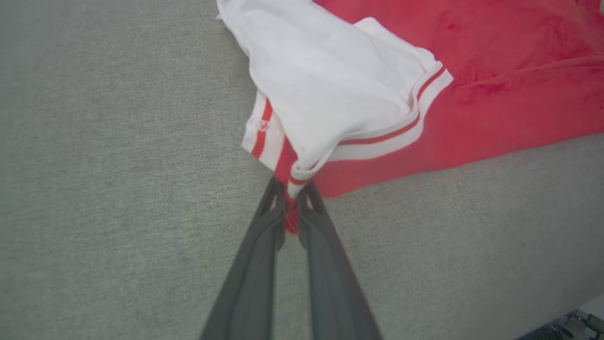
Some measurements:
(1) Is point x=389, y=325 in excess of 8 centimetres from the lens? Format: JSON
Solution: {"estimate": true}
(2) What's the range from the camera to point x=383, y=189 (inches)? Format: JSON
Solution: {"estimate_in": 6.3}
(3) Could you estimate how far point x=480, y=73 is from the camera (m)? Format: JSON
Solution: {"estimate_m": 0.192}
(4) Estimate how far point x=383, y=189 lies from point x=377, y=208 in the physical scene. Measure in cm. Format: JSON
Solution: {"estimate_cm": 1.4}
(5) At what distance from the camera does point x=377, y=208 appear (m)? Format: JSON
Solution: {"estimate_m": 0.158}
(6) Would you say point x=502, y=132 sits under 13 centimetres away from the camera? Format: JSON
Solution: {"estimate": false}
